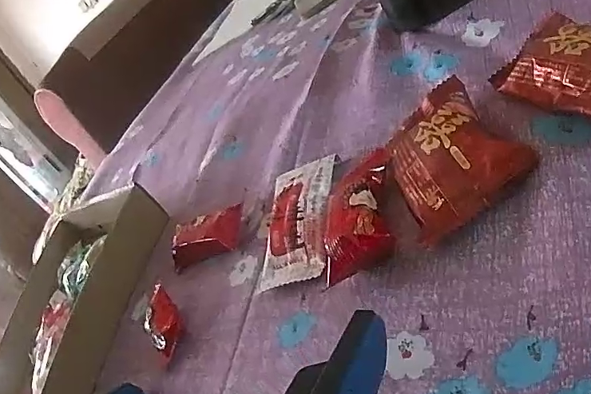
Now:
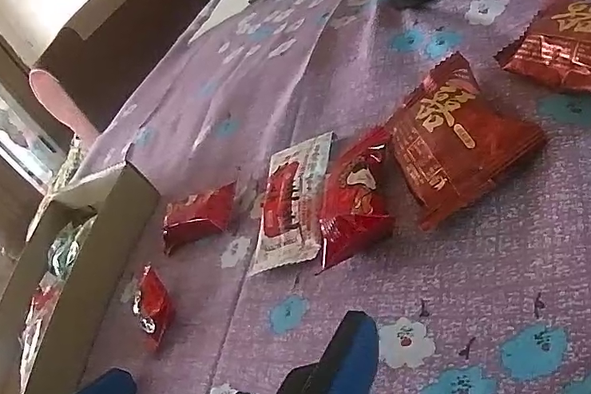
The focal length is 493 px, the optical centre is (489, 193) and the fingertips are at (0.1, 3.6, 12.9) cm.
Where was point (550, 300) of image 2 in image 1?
[542, 312]
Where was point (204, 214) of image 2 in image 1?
[213, 234]
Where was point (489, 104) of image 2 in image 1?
[483, 126]
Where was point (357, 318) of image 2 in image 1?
[366, 317]
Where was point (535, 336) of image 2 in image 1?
[528, 347]
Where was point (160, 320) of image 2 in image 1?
[170, 336]
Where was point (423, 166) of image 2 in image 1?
[421, 187]
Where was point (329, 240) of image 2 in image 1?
[333, 259]
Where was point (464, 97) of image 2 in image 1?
[460, 119]
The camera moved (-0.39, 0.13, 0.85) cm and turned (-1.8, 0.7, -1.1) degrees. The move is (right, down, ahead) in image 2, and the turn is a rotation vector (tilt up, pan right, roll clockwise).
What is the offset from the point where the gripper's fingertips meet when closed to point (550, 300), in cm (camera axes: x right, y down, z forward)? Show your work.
Match in image 1: (542, 312)
Lens distortion: small
Without the rotation = (542, 312) rotated by (1.8, -0.7, 1.1) degrees = (533, 297)
Disparity in x = 533 - 550 = -17 px
Pixels from centre = 533 - 489 = 44 px
Depth = (focal length * move right - pixels from centre * move ahead) / disparity = (493 * (-0.39) - 44 * 0.85) / (-17) = (-192.27 - 37.4) / (-17) = -229.67 / (-17) = 13.5 cm
Right of the camera = (x - centre x) * depth / focal length = (550 - 489) * 13.5 / 493 = 1.7 cm
Down from the camera = (y - centre y) * depth / focal length = (300 - 193) * 13.5 / 493 = 2.9 cm
Offset = (right, down, depth) - fingertips = (1.7, 2.9, 13.5) - (0.1, 3.6, 12.9) = (1.6, -0.7, 0.6) cm
Between the fingers? maybe
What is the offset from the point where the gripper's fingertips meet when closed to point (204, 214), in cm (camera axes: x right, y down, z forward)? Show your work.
Match in image 1: (213, 234)
Lens distortion: too large to triangulate
Depth ~ 22.7 cm
Right of the camera ~ -15.0 cm
Down from the camera ~ 1.1 cm
Offset = (right, down, depth) - fingertips = (-15.0, 1.1, 22.7) - (0.1, 3.6, 12.9) = (-15.1, -2.5, 9.8) cm
Between the fingers? no
